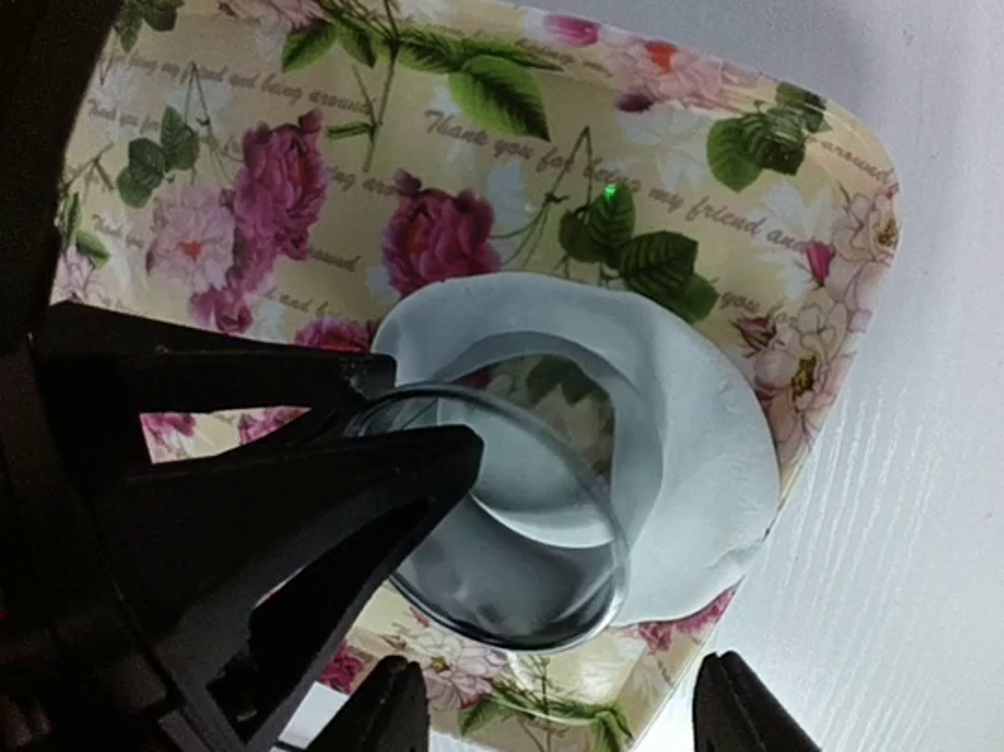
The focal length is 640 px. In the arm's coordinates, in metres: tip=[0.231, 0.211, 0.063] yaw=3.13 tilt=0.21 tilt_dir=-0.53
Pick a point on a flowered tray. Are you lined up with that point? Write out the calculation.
Flowered tray: pixel (302, 150)
Where the gripper would land: (612, 529)
Gap right in the image ≈ -0.080 m
Gap up in the image ≈ 0.080 m
Image right, in the arm's axes = (cos(yaw), sin(yaw)) = (cos(3.13), sin(3.13)) = (-1.000, 0.012)
Image up, in the arm's axes = (-sin(yaw), cos(yaw)) = (-0.012, -1.000)
Move = gap right × image right + gap up × image up = -0.080 × (-1.000, 0.012) + 0.080 × (-0.012, -1.000) = (0.079, -0.081) m
New position = tip + move = (0.231, 0.211) + (0.079, -0.081) = (0.310, 0.130) m
Distance to move = √(0.079² + (-0.081)²) = 0.113 m
Lined up (within 0.02 m)? 0.113 ≥ 0.02, so no
